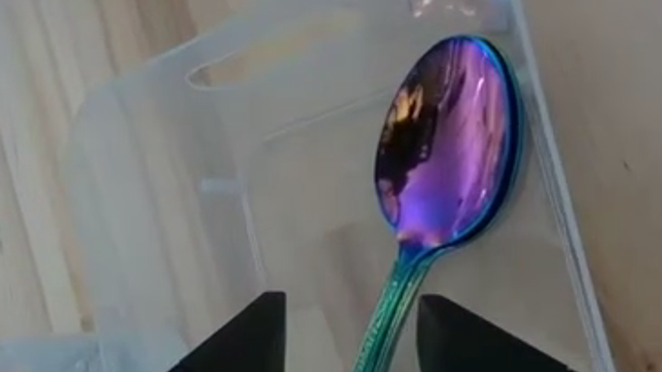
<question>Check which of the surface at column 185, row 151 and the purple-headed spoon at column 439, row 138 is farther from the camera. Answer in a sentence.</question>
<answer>Checking the surface at column 185, row 151 against the purple-headed spoon at column 439, row 138, the farther from the camera turns out to be the surface at column 185, row 151.</answer>
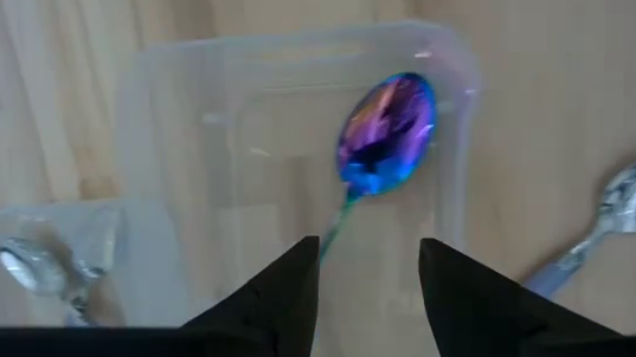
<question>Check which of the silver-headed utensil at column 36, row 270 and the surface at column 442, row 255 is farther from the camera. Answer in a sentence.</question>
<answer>Checking the silver-headed utensil at column 36, row 270 against the surface at column 442, row 255, the farther from the camera turns out to be the silver-headed utensil at column 36, row 270.</answer>
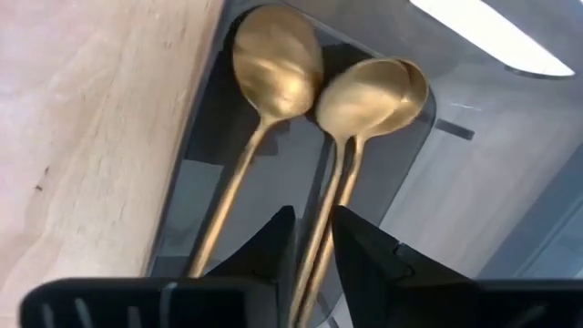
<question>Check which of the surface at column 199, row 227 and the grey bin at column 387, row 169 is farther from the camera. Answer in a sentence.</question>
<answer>Checking the surface at column 199, row 227 against the grey bin at column 387, row 169, the farther from the camera turns out to be the grey bin at column 387, row 169.</answer>
